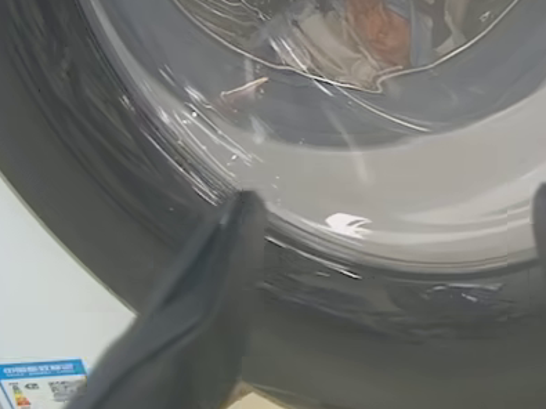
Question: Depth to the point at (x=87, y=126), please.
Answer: 0.400 metres, roughly.

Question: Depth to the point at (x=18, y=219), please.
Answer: 0.473 metres, roughly.

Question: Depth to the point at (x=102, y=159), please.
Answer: 0.403 metres, roughly.

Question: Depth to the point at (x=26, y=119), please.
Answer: 0.392 metres, roughly.

